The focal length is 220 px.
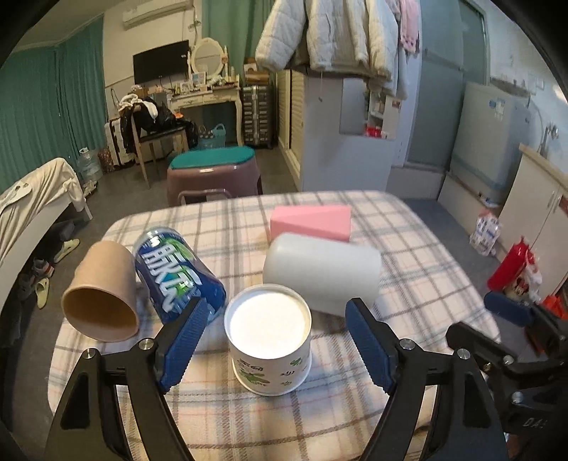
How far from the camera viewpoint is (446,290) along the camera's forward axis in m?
0.22

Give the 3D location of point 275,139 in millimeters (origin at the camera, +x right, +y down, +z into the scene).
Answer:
(-6, -1140, 2239)

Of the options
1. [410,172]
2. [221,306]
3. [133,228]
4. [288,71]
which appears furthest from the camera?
[288,71]

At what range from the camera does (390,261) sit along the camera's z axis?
0.881 ft

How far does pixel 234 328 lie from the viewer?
0.12 meters

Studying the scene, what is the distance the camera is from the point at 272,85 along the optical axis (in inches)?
72.25

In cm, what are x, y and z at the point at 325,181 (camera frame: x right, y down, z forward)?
(30.3, -37.5, 127.1)

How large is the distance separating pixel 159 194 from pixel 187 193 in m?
1.08

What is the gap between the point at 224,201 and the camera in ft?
1.26

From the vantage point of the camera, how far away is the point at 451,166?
120.4cm

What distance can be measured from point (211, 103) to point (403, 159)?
6.000 feet

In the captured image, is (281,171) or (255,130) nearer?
(281,171)

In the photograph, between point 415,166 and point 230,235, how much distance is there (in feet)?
5.03

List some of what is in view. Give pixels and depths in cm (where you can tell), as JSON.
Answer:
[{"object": "plaid tablecloth", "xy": [419, 284], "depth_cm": 23.6}, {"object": "tan cup", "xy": [101, 291]}, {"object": "white cup", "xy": [321, 273], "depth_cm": 18.0}, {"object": "pink box", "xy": [311, 222], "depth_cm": 24.6}, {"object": "blue can", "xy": [174, 275], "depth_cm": 17.1}]

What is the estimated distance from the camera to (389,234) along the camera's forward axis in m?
0.31

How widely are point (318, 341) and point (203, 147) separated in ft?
5.92

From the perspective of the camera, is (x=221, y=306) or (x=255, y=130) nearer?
(x=221, y=306)

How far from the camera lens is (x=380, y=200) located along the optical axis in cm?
38.7
